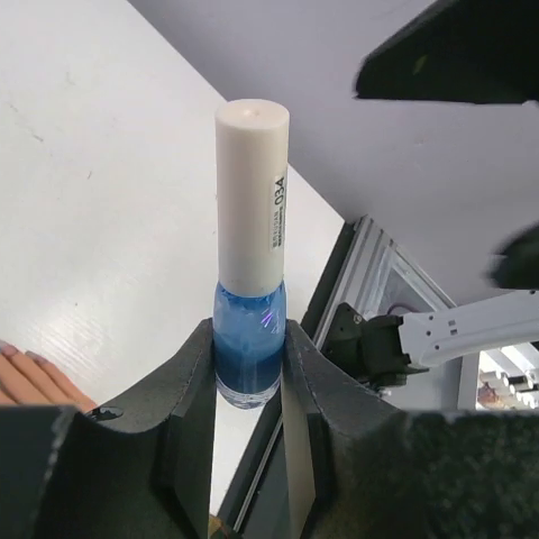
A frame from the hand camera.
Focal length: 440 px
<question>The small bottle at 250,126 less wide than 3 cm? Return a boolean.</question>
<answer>true</answer>
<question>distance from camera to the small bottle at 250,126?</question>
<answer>approx. 8.4 cm</answer>
